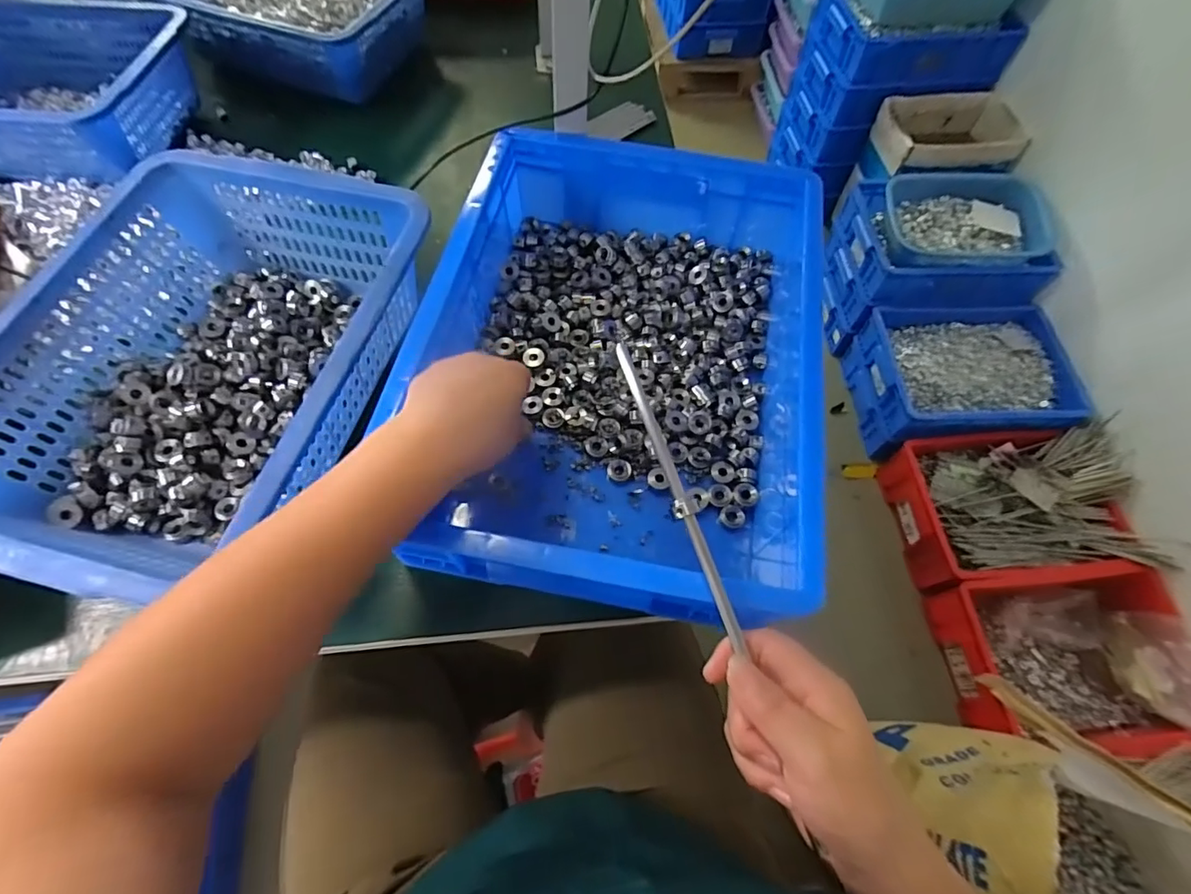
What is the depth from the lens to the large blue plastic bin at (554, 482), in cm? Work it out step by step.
Opposite edges: (597, 138), (597, 601)
True span across the view ≈ 39.6 cm
Apparent span = 601 − 138 = 463 px
Focal length ≈ 550 px
Distance from the camera = focal length × true span ÷ apparent span = 550 × 39.6 ÷ 463 = 47.0 cm
